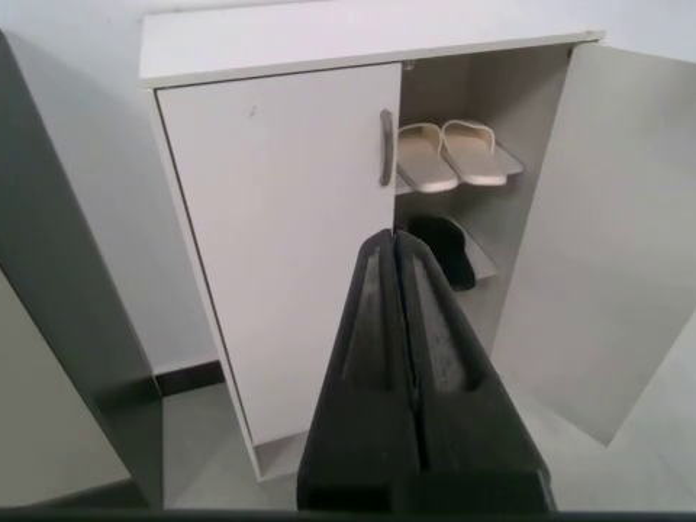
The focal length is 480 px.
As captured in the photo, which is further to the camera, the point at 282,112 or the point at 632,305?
the point at 632,305

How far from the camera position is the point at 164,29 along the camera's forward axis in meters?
0.563

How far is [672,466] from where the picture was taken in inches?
36.27

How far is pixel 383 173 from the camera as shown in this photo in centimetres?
54.2

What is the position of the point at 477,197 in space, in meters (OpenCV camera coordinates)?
(0.224, -0.109, 0.832)

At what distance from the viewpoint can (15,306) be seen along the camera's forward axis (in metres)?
0.512

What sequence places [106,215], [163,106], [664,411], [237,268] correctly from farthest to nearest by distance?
1. [664,411]
2. [106,215]
3. [237,268]
4. [163,106]

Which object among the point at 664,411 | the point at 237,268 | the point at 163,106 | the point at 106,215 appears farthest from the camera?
the point at 664,411

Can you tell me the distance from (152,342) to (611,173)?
836mm

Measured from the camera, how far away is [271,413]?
2.505ft

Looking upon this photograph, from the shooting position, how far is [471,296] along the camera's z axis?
91.9 centimetres

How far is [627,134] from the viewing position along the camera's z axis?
1.761 ft

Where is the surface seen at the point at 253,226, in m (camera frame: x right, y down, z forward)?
(-0.106, -0.038, 0.536)

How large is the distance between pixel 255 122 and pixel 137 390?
0.599 meters

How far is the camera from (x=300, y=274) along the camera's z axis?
1.969 feet

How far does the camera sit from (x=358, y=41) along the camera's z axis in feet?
1.608

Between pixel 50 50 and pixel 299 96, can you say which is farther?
pixel 50 50

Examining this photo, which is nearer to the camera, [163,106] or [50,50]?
[163,106]

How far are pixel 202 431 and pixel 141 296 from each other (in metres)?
0.308

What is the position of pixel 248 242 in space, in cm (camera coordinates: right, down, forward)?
(-11.3, -2.1, 54.8)

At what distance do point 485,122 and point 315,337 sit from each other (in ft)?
1.404

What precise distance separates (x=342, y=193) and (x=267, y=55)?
16.4cm

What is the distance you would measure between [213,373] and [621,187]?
0.842 m
